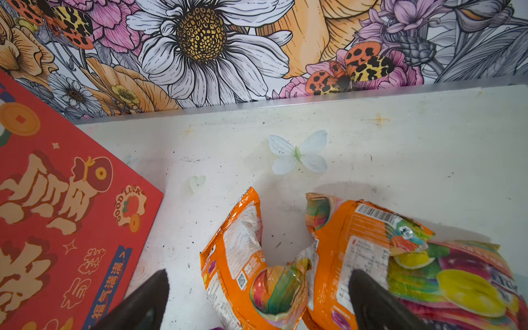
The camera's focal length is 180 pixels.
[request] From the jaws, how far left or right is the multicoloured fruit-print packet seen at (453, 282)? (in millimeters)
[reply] Maybe 170 millimeters to the right.
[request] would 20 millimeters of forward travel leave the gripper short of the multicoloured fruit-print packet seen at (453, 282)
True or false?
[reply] true
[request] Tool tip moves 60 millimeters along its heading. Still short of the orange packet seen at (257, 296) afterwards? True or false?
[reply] false
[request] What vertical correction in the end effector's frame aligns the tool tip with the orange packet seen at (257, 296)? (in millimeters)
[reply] Move the gripper 76 millimeters down.
